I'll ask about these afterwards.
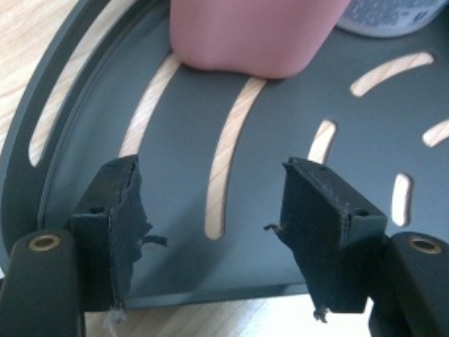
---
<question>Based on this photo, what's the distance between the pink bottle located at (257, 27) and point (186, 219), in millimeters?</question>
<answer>roughly 81 mm</answer>
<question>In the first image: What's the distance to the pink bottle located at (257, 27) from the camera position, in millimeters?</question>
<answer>137 mm.</answer>
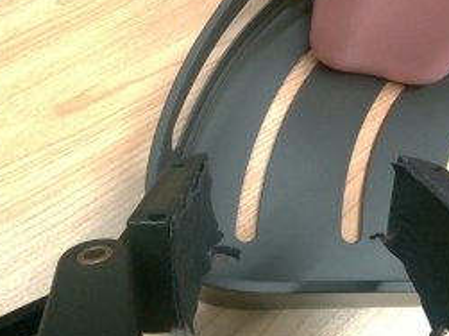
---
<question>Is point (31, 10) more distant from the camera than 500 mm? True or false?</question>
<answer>false</answer>
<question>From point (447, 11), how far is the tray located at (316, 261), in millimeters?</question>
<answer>The distance is about 102 mm.</answer>
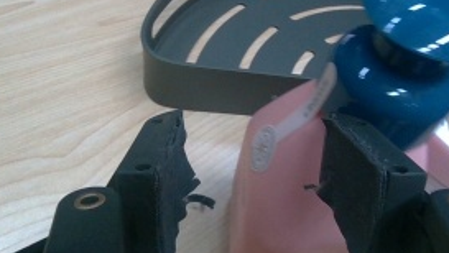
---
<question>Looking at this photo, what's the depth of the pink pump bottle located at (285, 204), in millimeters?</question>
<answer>The depth is 127 mm.</answer>
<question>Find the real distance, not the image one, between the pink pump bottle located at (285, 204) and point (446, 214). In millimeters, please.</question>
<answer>Straight line: 65 mm.</answer>
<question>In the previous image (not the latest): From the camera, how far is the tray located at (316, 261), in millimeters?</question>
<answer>Depth: 140 mm.</answer>
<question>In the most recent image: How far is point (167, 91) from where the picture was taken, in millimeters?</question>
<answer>Looks like 240 mm.</answer>
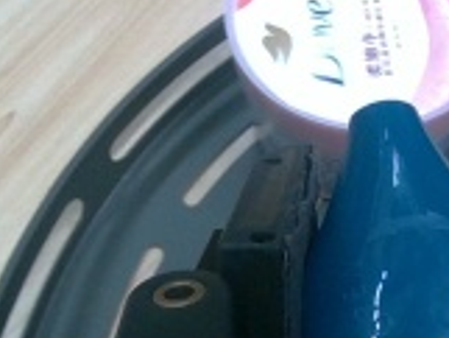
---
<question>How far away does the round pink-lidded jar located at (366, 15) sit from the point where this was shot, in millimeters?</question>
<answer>201 mm, roughly.</answer>
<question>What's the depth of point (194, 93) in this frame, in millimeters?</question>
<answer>About 273 mm from the camera.</answer>
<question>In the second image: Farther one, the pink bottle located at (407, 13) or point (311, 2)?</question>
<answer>Looks like point (311, 2).</answer>
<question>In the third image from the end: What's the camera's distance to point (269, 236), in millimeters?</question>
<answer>Maybe 144 mm.</answer>
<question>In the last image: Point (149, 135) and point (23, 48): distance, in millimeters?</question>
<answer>Roughly 83 mm in a straight line.</answer>
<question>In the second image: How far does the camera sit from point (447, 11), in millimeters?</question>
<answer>131 mm, roughly.</answer>
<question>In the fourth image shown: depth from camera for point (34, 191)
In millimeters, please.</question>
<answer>It's roughly 277 mm from the lens.</answer>
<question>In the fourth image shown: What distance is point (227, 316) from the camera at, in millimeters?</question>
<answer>Somewhere near 69 mm.</answer>
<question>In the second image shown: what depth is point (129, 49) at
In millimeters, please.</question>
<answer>Maybe 184 mm.</answer>
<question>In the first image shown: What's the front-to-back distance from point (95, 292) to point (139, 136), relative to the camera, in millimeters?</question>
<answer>Around 79 mm, I think.</answer>
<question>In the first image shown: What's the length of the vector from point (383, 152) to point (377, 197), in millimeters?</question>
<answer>24 mm or so.</answer>
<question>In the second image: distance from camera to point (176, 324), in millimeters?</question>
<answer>About 73 mm.</answer>
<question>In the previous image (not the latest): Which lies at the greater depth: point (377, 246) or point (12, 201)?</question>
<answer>Point (12, 201) is the more distant one.</answer>
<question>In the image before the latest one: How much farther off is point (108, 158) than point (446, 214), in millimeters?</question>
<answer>By about 156 mm.</answer>
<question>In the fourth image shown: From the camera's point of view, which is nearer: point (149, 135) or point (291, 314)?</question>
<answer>point (291, 314)</answer>
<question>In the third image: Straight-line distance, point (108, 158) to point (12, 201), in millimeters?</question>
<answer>roughly 56 mm</answer>
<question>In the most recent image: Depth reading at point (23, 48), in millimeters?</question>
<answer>308 mm or so.</answer>
